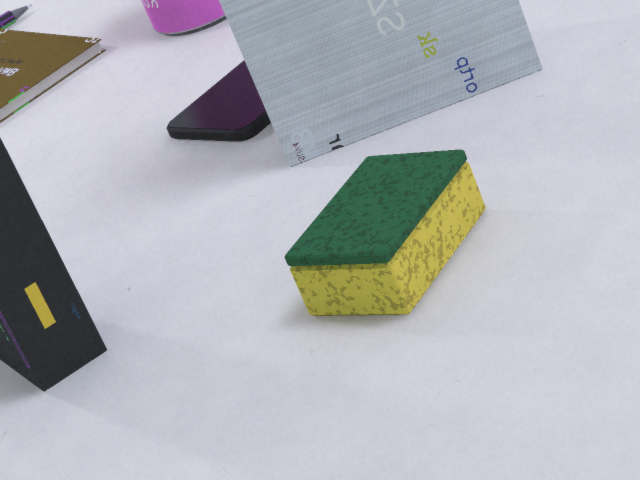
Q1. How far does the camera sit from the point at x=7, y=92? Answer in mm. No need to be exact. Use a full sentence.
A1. From the viewpoint of this photo, the point at x=7, y=92 is 1316 millimetres away.

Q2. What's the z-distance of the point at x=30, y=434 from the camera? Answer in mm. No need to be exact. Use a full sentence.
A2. Measured from the camera, the point at x=30, y=434 is 918 millimetres away.

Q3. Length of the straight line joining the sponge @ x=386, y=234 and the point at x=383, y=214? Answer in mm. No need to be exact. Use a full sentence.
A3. The vector from the sponge @ x=386, y=234 to the point at x=383, y=214 has a length of 20 millimetres.

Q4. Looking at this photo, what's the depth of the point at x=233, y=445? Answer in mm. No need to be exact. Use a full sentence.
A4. Judging by eye, the point at x=233, y=445 is 844 millimetres from the camera.

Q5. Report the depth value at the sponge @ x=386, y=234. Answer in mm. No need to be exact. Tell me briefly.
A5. Measured from the camera, the sponge @ x=386, y=234 is 881 millimetres away.

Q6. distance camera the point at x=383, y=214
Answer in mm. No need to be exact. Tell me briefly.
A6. The depth at the point at x=383, y=214 is 899 millimetres.

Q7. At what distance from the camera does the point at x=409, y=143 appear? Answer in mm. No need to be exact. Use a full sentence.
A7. Measured from the camera, the point at x=409, y=143 is 1039 millimetres away.

